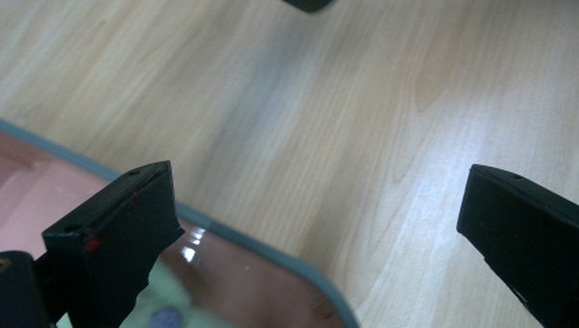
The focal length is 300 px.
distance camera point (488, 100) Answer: 9 in
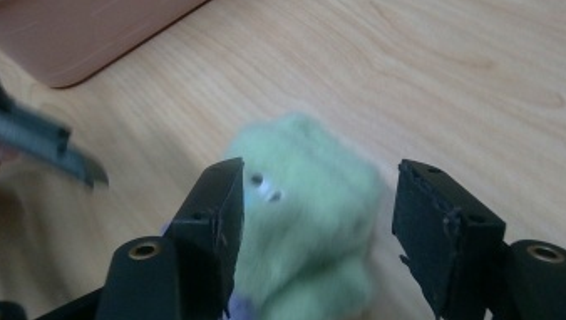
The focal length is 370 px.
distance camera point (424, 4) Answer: 10 in
